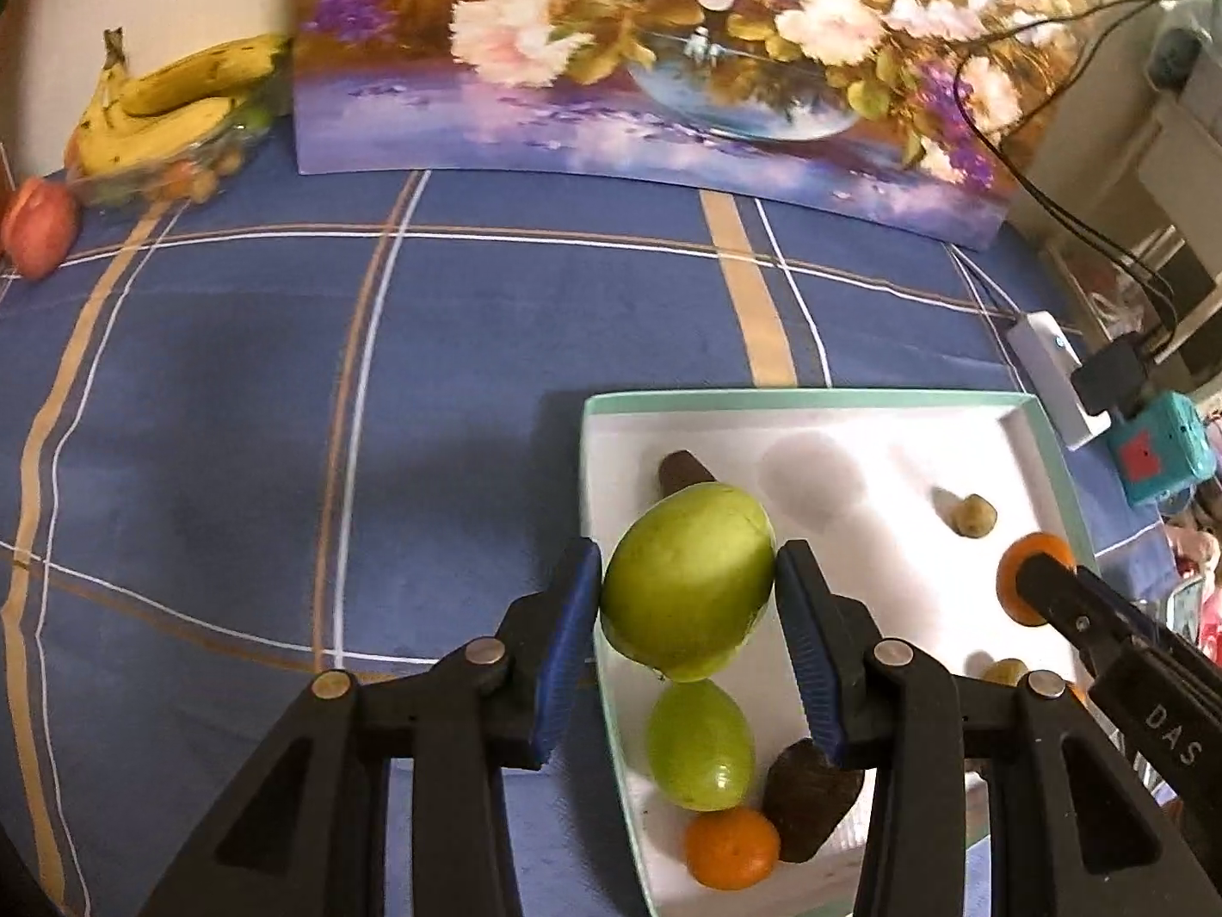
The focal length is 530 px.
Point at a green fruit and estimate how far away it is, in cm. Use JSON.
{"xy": [689, 577], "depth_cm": 10.7}
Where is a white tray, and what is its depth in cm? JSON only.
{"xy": [852, 472], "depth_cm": 25.9}
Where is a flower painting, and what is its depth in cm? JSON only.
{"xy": [770, 1], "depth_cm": 25.3}
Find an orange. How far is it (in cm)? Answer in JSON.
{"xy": [732, 848], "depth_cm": 13.5}
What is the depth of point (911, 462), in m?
0.27
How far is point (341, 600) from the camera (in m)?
0.17
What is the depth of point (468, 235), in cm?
27.3
